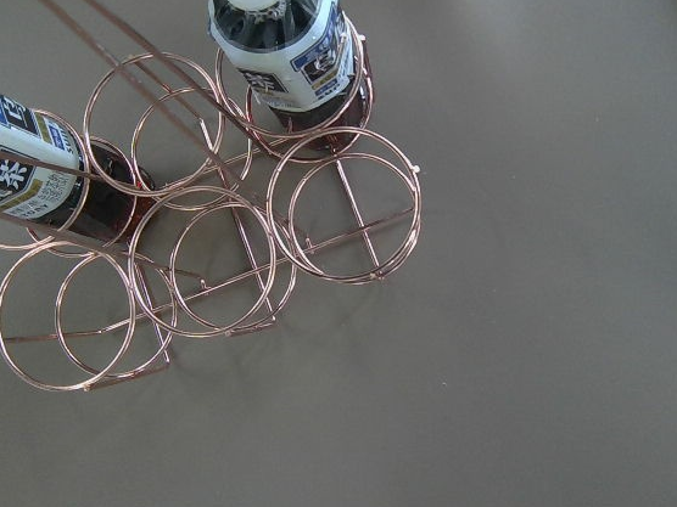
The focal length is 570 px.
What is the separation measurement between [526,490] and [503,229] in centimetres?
18.9

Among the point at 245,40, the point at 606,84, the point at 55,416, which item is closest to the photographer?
the point at 245,40

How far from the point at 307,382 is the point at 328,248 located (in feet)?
0.338

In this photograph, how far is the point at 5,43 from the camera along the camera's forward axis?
0.488 meters

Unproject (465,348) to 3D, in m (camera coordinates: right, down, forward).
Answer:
(0.094, 0.070, 0.416)

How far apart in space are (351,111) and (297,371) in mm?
198

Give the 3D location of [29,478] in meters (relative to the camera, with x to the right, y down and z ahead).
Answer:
(-0.244, 0.179, 0.453)

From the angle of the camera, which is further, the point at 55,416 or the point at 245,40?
the point at 55,416

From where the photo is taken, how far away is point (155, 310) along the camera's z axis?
447 mm

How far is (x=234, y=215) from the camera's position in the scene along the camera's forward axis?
445 millimetres

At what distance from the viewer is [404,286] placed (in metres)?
0.426

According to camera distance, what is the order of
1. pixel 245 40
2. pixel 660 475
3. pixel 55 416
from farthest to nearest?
pixel 55 416 → pixel 660 475 → pixel 245 40

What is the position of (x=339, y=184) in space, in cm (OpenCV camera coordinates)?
(0.1, -5.4, 43.9)

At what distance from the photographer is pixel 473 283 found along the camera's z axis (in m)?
0.419

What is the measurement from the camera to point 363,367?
42.5cm

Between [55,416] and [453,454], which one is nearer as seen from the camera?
[453,454]

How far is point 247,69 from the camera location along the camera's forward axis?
10.95 inches

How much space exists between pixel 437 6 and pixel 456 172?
0.133 meters

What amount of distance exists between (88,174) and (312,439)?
0.243m

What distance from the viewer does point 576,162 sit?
0.417m

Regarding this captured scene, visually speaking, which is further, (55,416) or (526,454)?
(55,416)

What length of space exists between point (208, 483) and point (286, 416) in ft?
0.259

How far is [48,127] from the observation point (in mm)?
329
